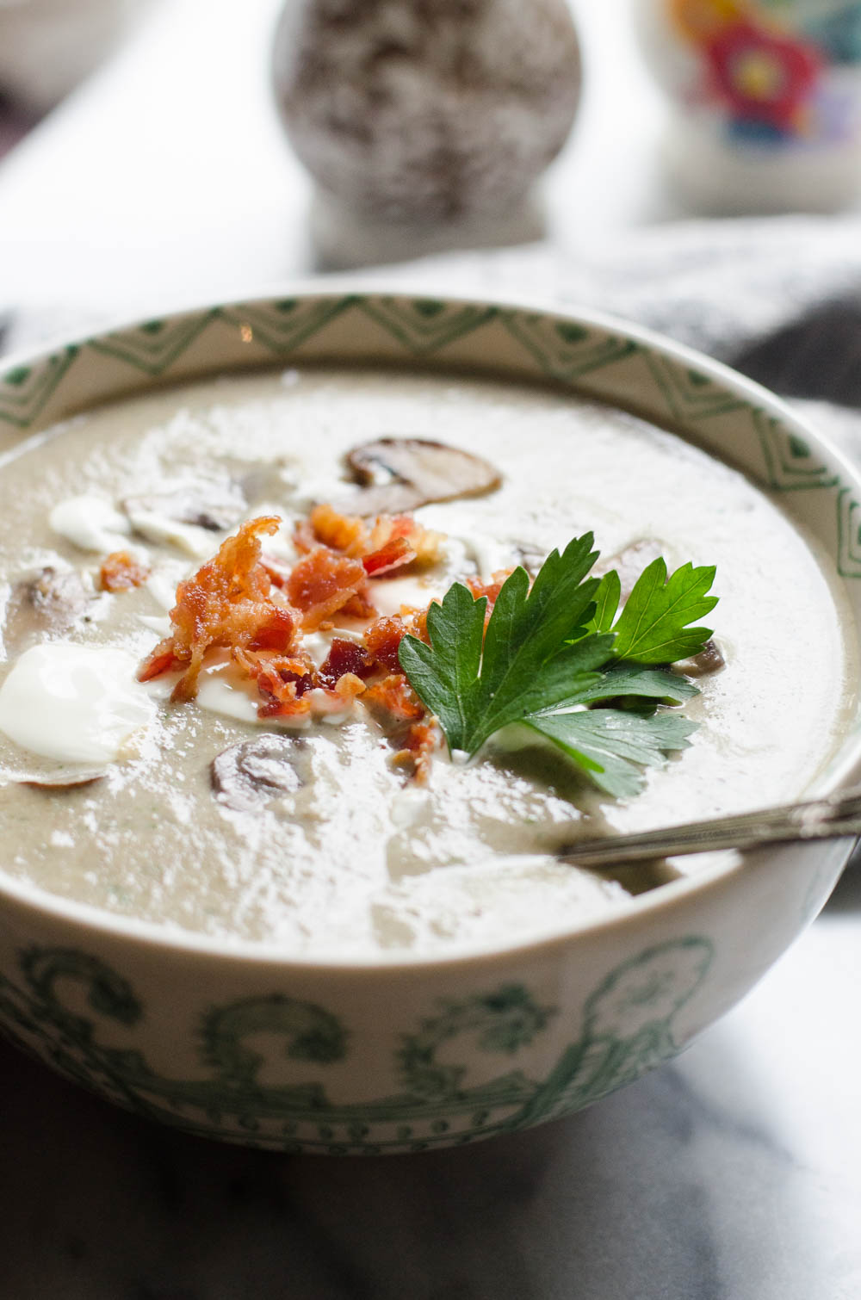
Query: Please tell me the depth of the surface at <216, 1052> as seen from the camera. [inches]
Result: 10.9in
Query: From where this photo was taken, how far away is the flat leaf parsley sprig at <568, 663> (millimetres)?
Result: 323mm
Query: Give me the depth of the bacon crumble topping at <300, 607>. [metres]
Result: 0.349m
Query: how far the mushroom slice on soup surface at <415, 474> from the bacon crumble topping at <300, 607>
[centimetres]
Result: 4.9cm
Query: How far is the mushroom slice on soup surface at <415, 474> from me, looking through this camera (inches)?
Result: 15.2in
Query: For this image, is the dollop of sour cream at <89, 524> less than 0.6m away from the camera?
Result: yep
